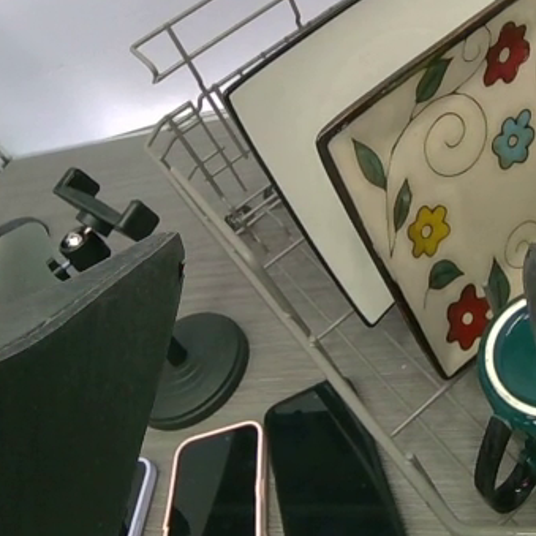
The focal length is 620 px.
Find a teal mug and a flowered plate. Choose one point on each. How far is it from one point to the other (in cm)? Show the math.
Teal mug: at (511, 378), depth: about 31.2 cm
Flowered plate: at (479, 154), depth: about 37.2 cm
Gap in the image plane: about 11.6 cm
Depth gap = 37.2 - 31.2 = 6.0 cm
Straight-line distance = sqrt(gap in the image plane^2 + depth gap^2) = sqrt(11.6^2 + 6.0^2) = 13.1 cm
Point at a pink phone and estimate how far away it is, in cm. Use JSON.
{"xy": [217, 520], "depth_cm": 42.8}
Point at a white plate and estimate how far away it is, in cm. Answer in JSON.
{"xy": [370, 35], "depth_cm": 41.2}
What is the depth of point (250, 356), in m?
0.543
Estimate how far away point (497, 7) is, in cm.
33.5
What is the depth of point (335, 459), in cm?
43.4
